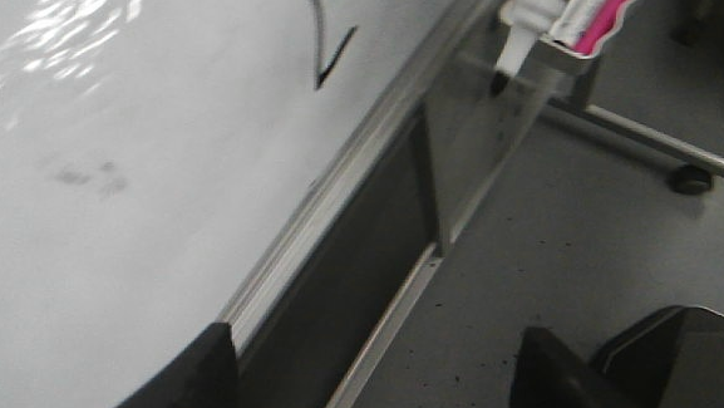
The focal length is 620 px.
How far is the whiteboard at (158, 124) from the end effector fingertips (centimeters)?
16.4 centimetres
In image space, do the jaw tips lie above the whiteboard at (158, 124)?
no
